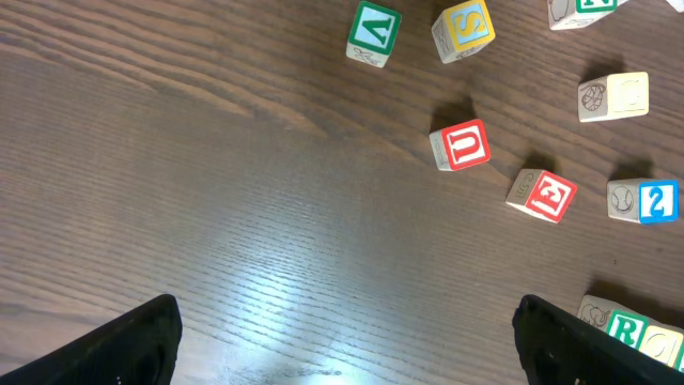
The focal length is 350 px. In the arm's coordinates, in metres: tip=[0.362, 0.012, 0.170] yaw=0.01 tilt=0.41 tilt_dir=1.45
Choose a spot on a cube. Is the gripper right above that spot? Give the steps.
Cube: at (462, 27)
Spot straight below the gripper: (331, 223)
Gap right in the image ≈ 0.087 m
Gap up in the image ≈ 0.139 m
Image right, in the arm's axes = (cos(yaw), sin(yaw)) = (cos(0.01), sin(0.01)) = (1.000, 0.010)
Image up, in the arm's axes = (-sin(yaw), cos(yaw)) = (-0.010, 1.000)
Move = gap right · image right + gap up · image up = 0.087 · (1.000, 0.010) + 0.139 · (-0.010, 1.000) = (0.086, 0.140) m
Target = tip + move = (0.362, 0.012) + (0.086, 0.140) = (0.448, 0.152) m
Length of the move = √(0.086² + 0.140²) = 0.164 m
Lined up (within 0.02 m)? 0.164 ≥ 0.02, so no
